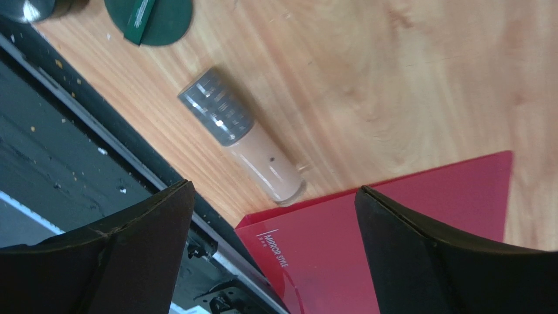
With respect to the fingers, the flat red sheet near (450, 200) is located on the right.
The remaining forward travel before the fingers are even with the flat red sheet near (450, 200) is 4.9 cm.
